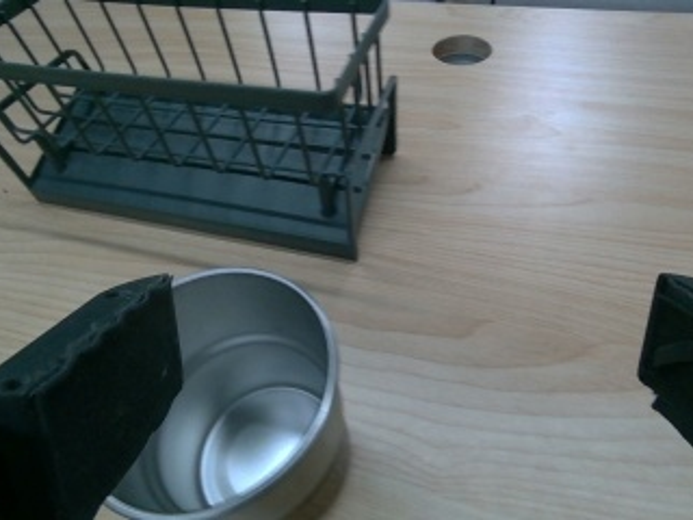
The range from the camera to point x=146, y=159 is 30.6 centimetres.
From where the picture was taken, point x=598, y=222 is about 26.1 centimetres away.
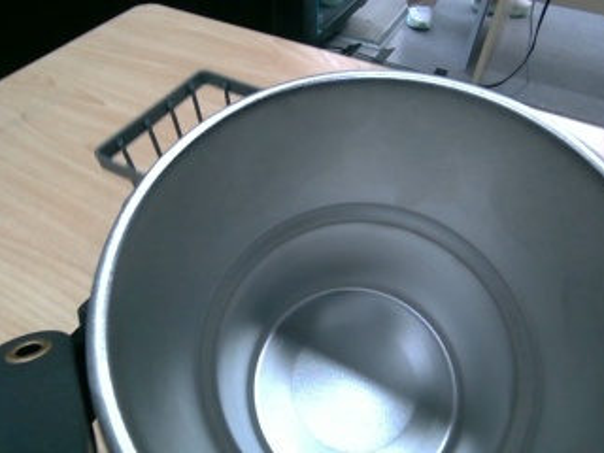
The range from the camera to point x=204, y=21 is 52.2 centimetres.
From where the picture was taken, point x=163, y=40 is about 49.2 centimetres away.
